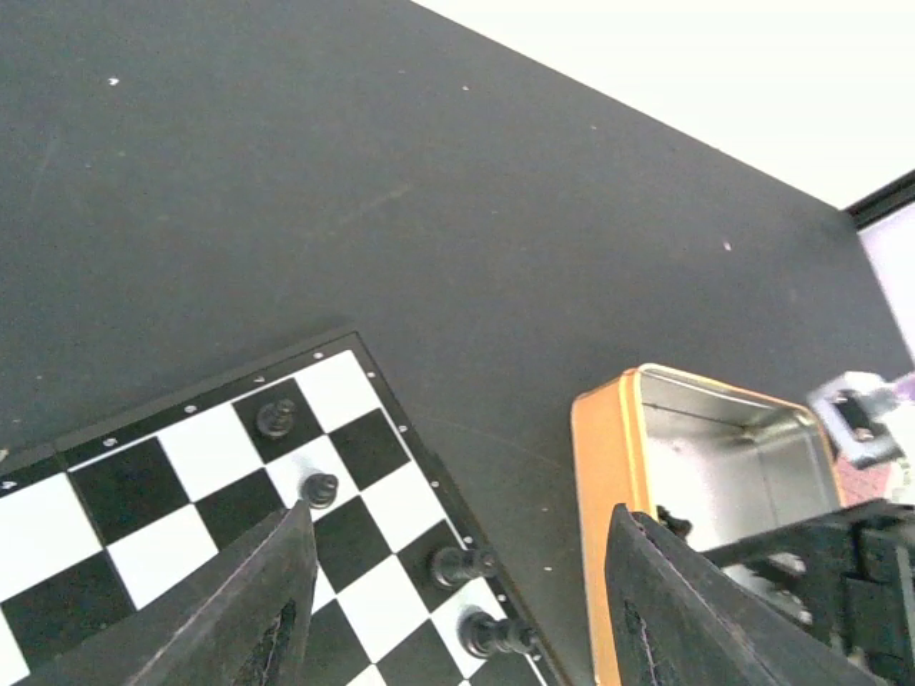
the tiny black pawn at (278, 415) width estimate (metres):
0.016
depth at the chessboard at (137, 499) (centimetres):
21.4
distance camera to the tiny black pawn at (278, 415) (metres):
0.237
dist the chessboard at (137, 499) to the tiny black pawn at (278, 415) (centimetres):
6.0
